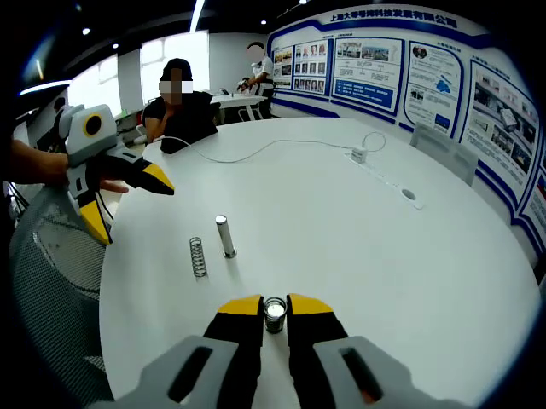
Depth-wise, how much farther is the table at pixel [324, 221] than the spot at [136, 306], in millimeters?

119 millimetres

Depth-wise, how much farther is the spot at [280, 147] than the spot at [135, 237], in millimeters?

261 millimetres

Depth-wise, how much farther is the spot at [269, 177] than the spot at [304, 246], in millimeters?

127 millimetres

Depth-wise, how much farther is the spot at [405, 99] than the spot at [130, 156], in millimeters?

1177 millimetres

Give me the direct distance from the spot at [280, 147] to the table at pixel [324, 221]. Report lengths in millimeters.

298 millimetres

